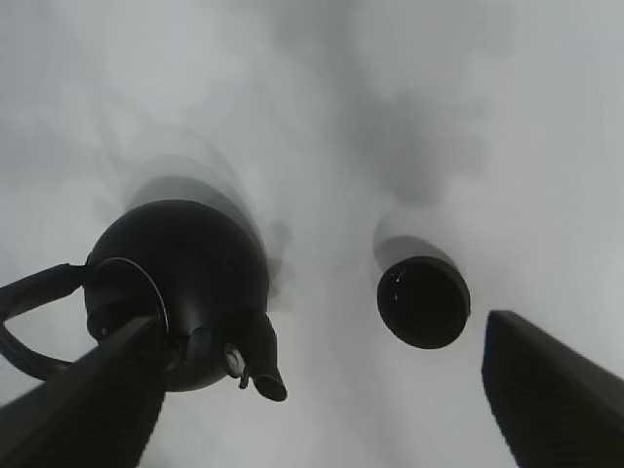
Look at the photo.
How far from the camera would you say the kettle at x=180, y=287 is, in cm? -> approx. 29.2cm
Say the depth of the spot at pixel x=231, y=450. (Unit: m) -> approx. 0.415m
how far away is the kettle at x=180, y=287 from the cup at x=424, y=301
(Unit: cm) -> approx. 15.2cm
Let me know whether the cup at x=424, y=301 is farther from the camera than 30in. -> no
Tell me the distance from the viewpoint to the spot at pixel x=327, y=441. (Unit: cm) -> approx. 37.2cm
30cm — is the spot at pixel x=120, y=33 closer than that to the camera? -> no
